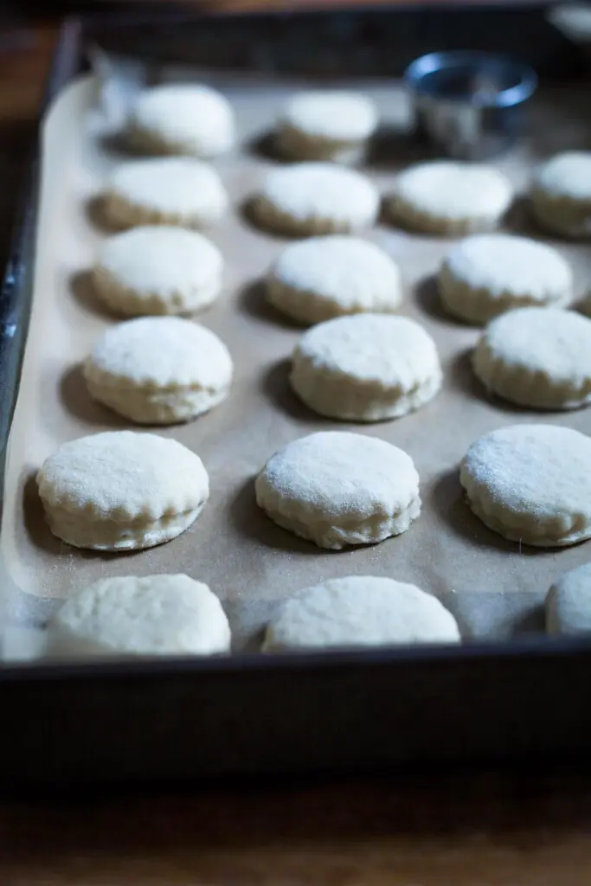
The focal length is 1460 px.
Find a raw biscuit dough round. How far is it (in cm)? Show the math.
Position in the image: (359, 616)
Edge pixels: (268, 625), (449, 613)
Apparent size = sqrt((449 - 268)^2 + (625 - 613)^2) = 181 px
Real size: about 5.9 cm
Distance = focal length * real size / apparent size = 1460 * 5.9 / 181 = 47.6 cm
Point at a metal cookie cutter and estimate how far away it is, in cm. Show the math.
Position in the image: (468, 101)
Edge pixels: (411, 99), (524, 101)
Apparent size = sqrt((524 - 411)^2 + (101 - 99)^2) = 113 px
Real size: about 5.8 cm
Distance = focal length * real size / apparent size = 1460 * 5.8 / 113 = 74.9 cm
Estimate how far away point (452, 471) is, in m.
0.549
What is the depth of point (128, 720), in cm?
42.1
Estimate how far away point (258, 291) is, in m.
0.648
